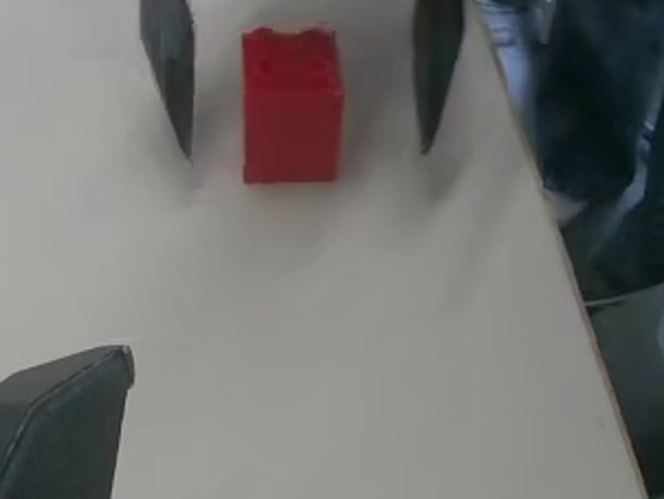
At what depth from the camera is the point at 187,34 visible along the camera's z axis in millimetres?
294

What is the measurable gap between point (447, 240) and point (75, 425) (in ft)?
0.72

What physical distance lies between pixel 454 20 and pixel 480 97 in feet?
0.19

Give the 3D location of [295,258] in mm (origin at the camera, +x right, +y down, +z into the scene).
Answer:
(-12, 3, 283)

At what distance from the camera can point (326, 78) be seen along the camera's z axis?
28.0 centimetres

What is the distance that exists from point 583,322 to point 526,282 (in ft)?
0.07

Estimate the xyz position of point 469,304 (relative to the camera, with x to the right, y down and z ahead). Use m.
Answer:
(0.043, 0.018, 0.275)

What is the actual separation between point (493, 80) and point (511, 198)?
0.207 feet

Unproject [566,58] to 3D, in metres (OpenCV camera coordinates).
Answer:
(0.255, -0.208, 0.958)

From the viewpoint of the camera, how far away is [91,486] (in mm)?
86

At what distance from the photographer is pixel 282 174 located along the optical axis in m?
0.30

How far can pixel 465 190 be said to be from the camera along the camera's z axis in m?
0.31

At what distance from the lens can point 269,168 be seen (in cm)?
29.7

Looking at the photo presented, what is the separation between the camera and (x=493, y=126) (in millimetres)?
329

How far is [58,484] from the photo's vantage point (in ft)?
0.25

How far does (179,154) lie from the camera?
311mm

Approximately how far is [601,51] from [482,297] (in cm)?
74.5

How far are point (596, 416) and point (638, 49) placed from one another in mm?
780
